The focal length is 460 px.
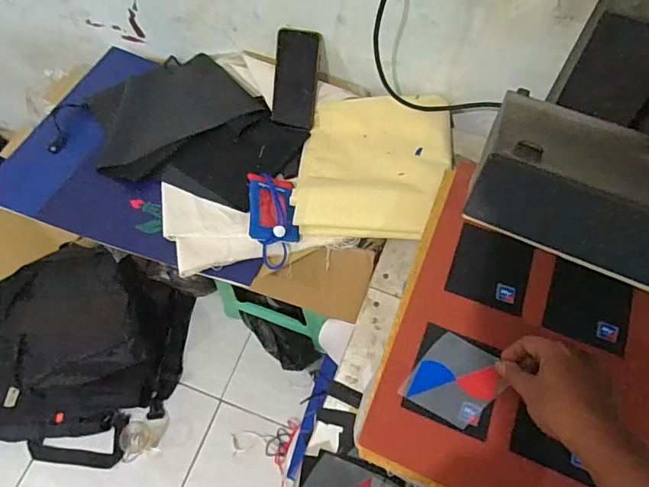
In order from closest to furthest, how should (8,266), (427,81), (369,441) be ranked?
(369,441) → (427,81) → (8,266)

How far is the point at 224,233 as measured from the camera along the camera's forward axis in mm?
730

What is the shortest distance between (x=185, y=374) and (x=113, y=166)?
67.5 centimetres

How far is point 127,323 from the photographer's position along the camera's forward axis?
3.966 ft

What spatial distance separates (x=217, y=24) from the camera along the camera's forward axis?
2.781ft

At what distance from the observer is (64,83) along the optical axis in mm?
919

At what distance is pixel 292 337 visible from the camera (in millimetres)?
1222

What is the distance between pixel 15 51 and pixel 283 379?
3.578 ft

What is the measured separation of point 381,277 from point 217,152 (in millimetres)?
370

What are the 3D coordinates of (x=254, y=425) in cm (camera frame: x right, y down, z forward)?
(-18.1, 47.2, 119.3)

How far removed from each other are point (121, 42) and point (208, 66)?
0.224 metres

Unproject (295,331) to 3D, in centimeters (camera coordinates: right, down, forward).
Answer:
(-7.8, 23.3, 121.4)

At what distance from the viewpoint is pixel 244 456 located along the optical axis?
3.822 feet

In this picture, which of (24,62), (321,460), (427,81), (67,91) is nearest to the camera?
(321,460)

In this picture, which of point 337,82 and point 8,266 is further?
point 8,266

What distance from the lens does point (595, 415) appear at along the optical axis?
0.375 m

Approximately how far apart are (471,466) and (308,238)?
38.2 cm

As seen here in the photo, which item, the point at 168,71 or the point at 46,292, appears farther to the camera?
the point at 46,292

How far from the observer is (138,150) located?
2.712 feet

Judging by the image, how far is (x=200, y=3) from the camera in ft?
2.710

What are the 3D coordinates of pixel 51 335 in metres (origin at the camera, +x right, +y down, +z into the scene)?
(-0.698, 0.235, 1.177)

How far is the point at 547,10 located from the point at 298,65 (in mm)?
392

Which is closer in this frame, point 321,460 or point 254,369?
point 321,460
